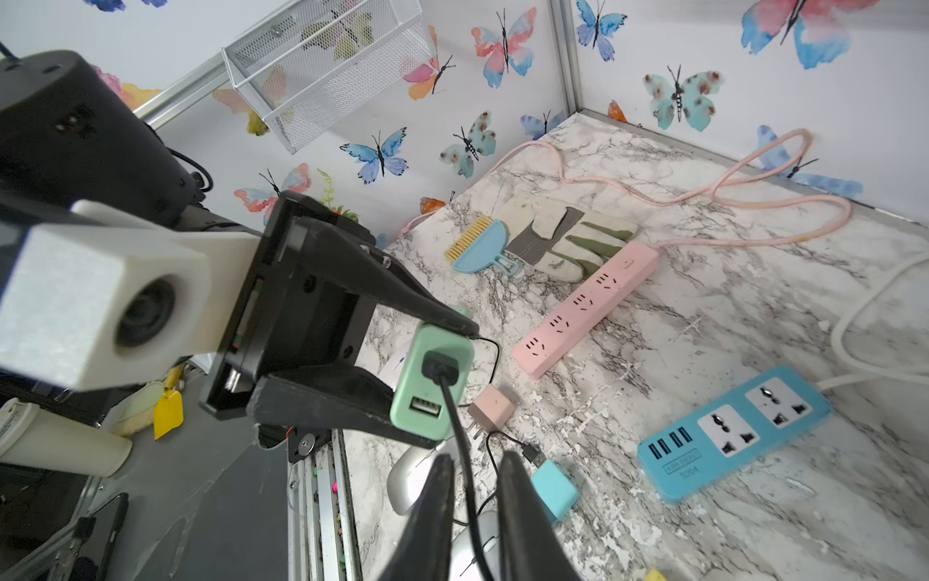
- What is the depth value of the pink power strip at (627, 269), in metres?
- About 0.428 metres.
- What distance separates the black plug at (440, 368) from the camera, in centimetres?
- 12.4 centimetres.
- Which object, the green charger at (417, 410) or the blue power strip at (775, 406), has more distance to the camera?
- It would be the blue power strip.
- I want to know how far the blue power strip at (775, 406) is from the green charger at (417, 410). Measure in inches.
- Just about 13.4 inches.
